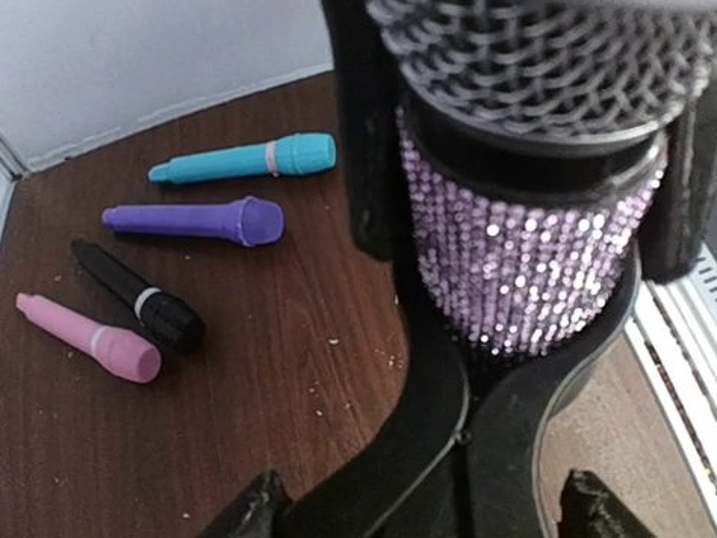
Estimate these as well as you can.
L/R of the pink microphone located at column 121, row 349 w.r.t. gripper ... Left
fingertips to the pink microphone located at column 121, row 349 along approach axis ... 26.0 centimetres
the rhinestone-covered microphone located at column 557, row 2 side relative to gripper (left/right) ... Right
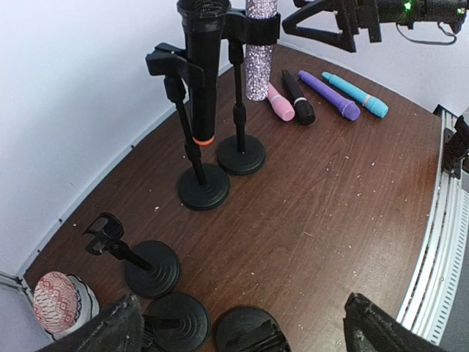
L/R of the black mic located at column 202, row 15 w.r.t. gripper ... Left
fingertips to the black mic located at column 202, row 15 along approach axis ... 15.6 centimetres
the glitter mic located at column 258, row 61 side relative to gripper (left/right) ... Right
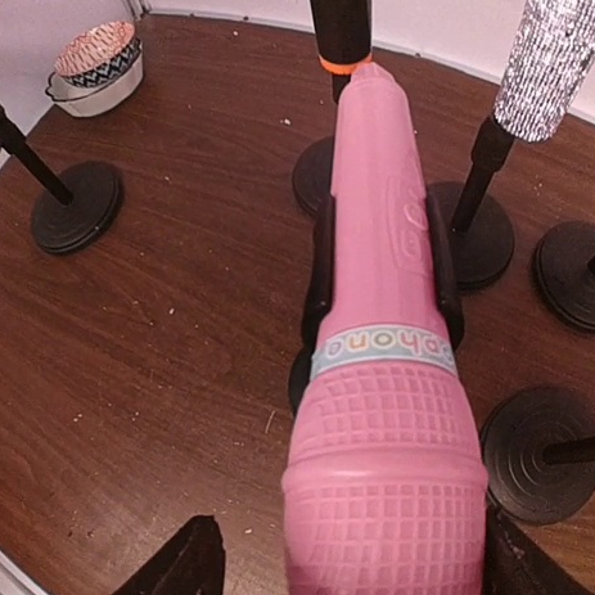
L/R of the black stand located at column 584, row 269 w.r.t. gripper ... Right
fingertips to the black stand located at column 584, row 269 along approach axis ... 27.5 centimetres
